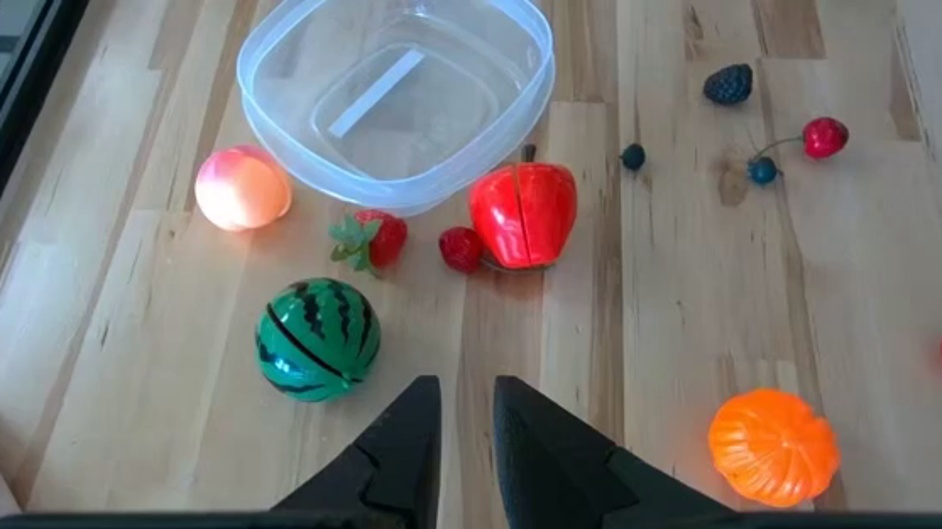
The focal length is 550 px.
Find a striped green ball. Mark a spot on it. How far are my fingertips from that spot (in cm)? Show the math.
Where the fingertips would meet: at (478, 405), depth ≈ 11.0 cm
Striped green ball: at (318, 338), depth ≈ 25.0 cm
Ahead = object depth - fingertip depth = 25.0 - 11.0 = 14.0 cm
Right of the fingertips ≈ -5.9 cm
Down from the fingertips ≈ -0.6 cm
Straight-line distance = sqrt(ahead^2 + right^2 + down^2) = sqrt(14.0^2 + (-5.9)^2 + (-0.6)^2) = 15.2 cm
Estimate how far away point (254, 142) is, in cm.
36.6
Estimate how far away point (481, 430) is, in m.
0.284
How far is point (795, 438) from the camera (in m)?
0.241
